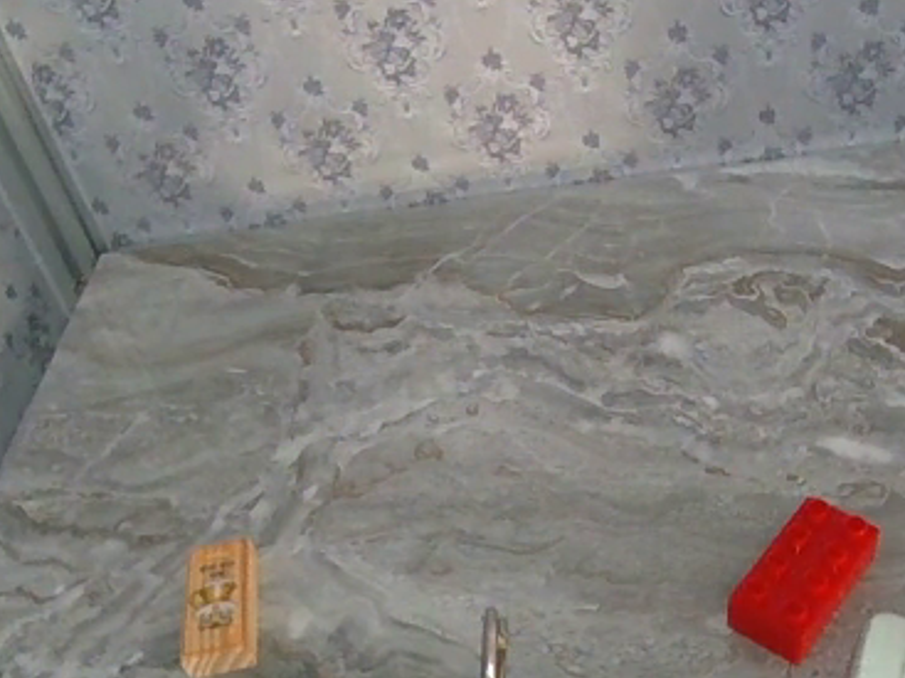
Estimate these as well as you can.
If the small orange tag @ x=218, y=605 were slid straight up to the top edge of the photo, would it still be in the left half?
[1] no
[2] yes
2
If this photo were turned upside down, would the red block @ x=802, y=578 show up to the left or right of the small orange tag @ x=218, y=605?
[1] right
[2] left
2
